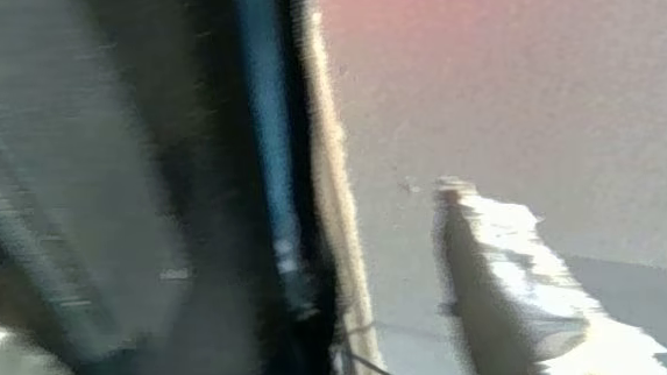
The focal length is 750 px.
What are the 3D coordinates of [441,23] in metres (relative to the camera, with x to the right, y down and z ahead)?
(0.051, -0.079, 0.389)

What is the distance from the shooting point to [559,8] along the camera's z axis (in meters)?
0.360

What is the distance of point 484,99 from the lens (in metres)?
0.417

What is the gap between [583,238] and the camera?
0.469 meters

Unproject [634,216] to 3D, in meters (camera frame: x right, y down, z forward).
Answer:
(0.163, 0.017, 0.440)

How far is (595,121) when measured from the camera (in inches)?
15.83

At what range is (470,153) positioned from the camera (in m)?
0.444

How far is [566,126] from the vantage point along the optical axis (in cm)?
41.3

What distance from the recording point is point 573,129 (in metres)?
0.413

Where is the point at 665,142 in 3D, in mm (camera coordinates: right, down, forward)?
(158, -20, 394)

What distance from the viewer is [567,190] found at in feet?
1.470

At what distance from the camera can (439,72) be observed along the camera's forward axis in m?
0.410
